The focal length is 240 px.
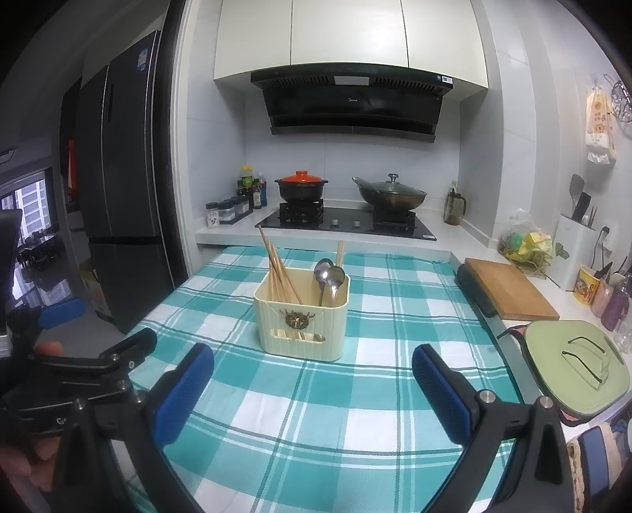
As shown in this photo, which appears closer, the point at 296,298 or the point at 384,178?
the point at 296,298

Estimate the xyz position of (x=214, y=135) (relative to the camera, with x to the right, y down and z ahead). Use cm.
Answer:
(-45.6, -64.0, 93.8)

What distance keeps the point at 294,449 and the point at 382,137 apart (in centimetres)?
136.0

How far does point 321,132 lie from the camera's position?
3.824 ft

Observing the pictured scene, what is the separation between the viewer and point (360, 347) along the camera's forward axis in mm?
455

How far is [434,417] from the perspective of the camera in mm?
296

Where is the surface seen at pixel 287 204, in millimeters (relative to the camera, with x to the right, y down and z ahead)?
(-113, -316, 1089)

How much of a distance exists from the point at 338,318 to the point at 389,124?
3.561ft

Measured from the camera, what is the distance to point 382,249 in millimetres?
823

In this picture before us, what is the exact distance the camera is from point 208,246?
0.967 metres

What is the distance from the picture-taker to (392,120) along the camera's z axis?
0.992m

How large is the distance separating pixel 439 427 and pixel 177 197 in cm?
103.8

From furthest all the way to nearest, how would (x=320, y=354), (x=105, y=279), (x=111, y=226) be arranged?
(x=105, y=279) → (x=111, y=226) → (x=320, y=354)

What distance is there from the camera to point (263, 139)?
1.244 metres

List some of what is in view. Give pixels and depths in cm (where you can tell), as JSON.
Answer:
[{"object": "wooden cutting board", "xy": [507, 288], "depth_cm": 48.6}, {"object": "dark fridge", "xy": [118, 177], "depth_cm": 83.0}, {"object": "chopsticks", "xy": [278, 272], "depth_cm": 47.8}, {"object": "green lidded pan", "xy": [572, 363]}, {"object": "wok", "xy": [389, 195], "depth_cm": 90.0}, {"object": "red-lidded pot", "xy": [302, 185], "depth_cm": 100.5}]

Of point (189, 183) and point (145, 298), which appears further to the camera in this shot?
point (145, 298)

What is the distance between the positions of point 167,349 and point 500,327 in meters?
0.714

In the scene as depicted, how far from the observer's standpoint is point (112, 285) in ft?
3.826
